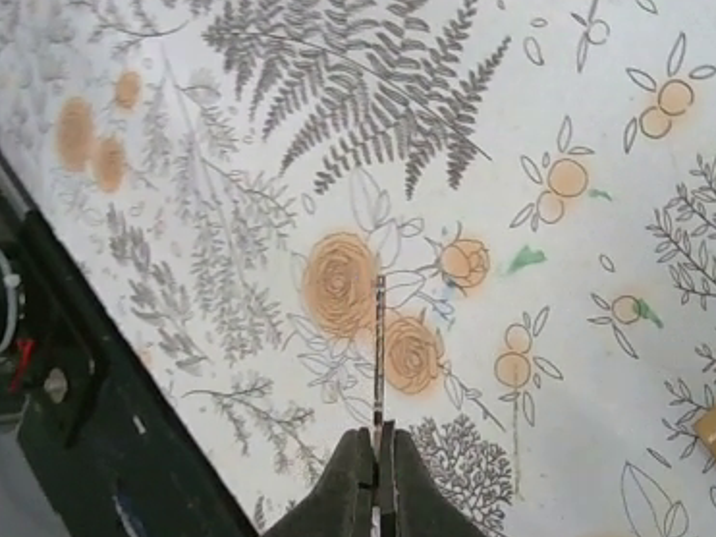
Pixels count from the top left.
I need to know: is the spot at column 234, row 315 nearer the camera than the spot at column 413, row 269 is? Answer yes or no.
No.
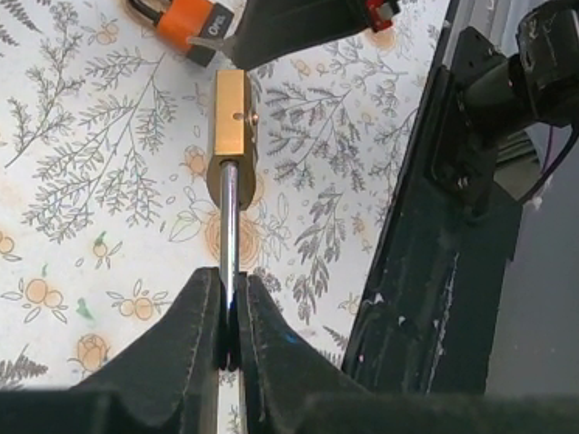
I need to know: is the spot at column 461, row 375 nearer the camera than the spot at column 488, row 431 is? Answer yes or no.
No.
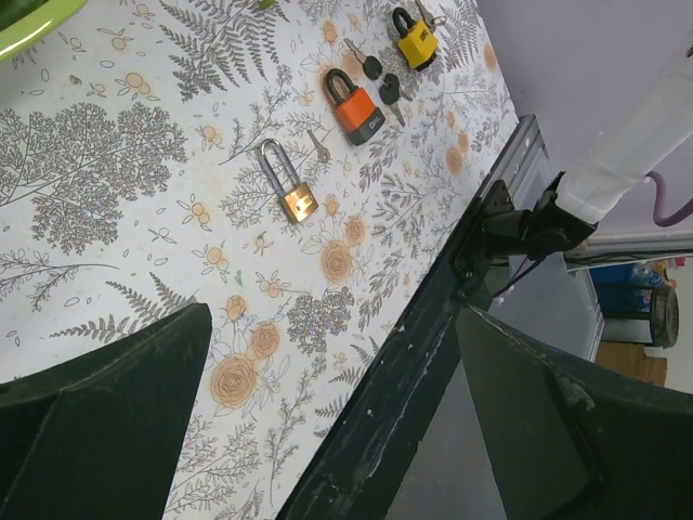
I need to know: is the spot at column 404, row 269 nearer the camera than the spot at column 148, row 237 is? Answer yes or no.
No.
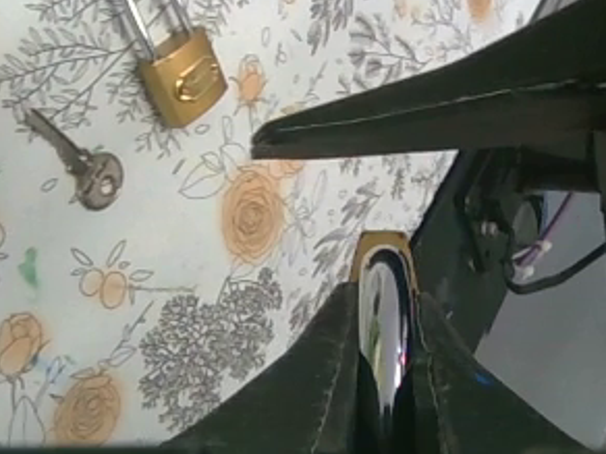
I need to know: is the spot at column 559, row 270 nearer the camera than the spot at column 378, row 110 is? Answer yes or no.
No.
